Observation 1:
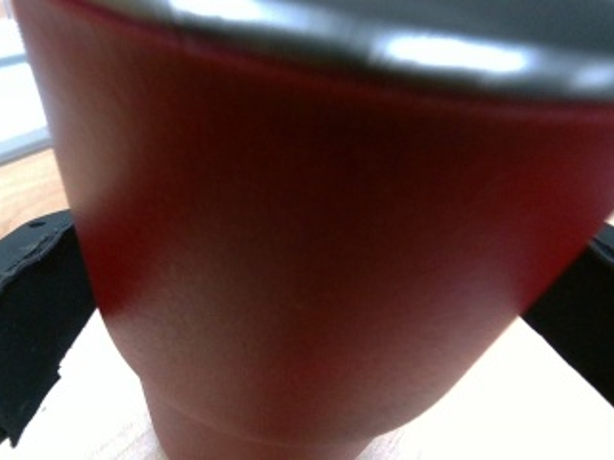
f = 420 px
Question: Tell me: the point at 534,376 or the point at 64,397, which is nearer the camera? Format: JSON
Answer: {"value": "point at 64,397"}

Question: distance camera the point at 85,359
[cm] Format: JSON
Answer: {"value_cm": 14.4}

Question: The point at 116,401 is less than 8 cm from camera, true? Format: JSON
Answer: {"value": false}

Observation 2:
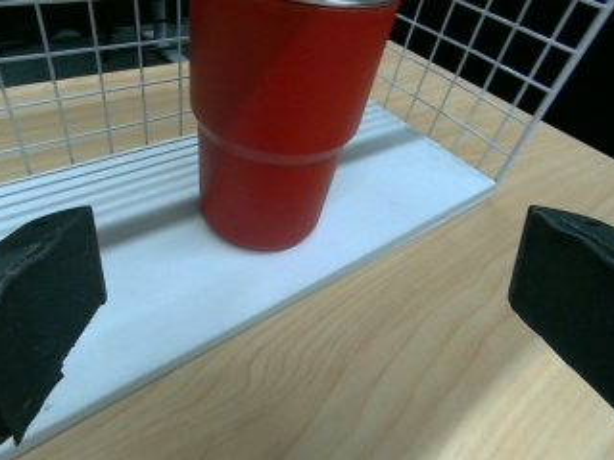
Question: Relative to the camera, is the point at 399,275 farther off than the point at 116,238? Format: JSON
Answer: {"value": true}

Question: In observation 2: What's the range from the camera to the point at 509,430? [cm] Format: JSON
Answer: {"value_cm": 21.3}

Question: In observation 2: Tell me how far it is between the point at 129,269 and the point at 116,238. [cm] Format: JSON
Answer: {"value_cm": 2.5}

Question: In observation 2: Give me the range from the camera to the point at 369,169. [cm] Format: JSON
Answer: {"value_cm": 33.2}

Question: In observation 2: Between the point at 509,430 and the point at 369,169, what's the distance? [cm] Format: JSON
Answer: {"value_cm": 19.6}

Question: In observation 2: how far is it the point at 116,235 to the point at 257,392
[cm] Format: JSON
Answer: {"value_cm": 12.0}

